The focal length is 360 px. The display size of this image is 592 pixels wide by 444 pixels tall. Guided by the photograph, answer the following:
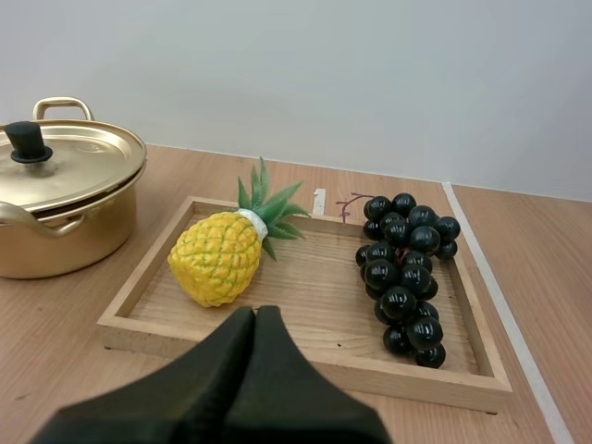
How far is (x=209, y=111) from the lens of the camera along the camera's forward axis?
45.9cm

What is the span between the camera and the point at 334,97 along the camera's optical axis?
1.411 ft

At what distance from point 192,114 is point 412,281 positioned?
0.361m

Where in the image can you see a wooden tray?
[315, 356]

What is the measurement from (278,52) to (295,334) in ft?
1.034

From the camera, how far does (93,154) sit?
12.16 inches

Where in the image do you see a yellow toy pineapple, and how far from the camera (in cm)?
(222, 255), 23.5 cm

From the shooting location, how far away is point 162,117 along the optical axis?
18.55 inches

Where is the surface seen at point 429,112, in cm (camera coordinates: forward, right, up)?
(42.7, 15.7, 13.6)

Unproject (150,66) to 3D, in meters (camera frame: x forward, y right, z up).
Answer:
(0.432, -0.180, 0.194)

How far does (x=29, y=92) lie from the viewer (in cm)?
47.0

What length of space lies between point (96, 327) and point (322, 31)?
35.8cm

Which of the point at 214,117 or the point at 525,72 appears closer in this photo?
the point at 525,72

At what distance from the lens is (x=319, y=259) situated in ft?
1.047

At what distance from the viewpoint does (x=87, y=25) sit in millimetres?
411

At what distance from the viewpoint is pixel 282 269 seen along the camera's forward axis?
30.5cm

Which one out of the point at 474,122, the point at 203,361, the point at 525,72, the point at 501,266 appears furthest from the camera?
the point at 474,122

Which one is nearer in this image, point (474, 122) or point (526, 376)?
point (526, 376)

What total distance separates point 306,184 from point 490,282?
22.8 centimetres

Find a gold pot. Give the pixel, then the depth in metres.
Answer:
[60,208], 0.242 metres
